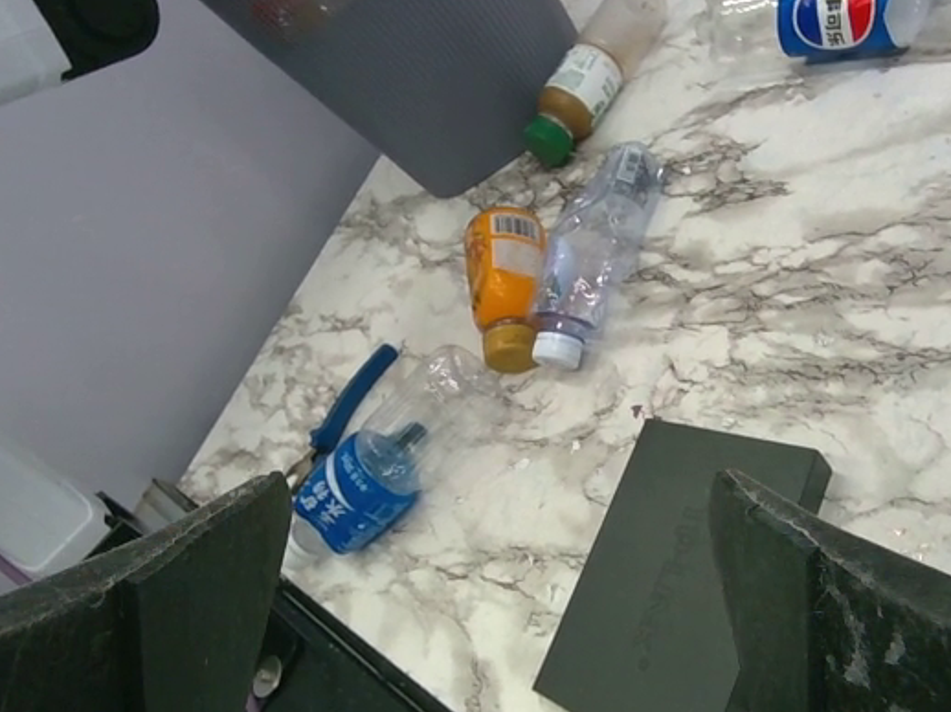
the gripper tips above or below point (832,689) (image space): above
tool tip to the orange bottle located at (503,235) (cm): 39.1
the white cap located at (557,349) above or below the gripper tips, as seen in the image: above
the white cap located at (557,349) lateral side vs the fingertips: right
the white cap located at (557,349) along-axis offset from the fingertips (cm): 24.6
